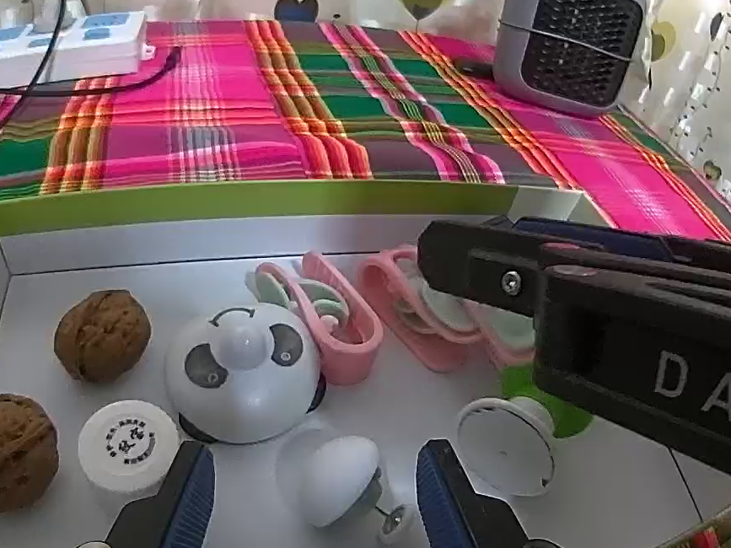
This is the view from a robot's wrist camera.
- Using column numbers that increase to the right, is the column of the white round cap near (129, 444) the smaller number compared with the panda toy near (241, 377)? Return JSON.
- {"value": "yes"}
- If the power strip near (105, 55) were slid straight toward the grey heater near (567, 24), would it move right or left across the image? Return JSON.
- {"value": "right"}
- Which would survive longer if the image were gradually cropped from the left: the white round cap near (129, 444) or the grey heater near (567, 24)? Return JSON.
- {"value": "the grey heater"}
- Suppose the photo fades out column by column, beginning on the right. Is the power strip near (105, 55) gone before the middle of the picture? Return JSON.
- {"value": "no"}
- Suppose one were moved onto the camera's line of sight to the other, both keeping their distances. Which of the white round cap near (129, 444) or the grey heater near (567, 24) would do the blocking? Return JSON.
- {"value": "the white round cap"}
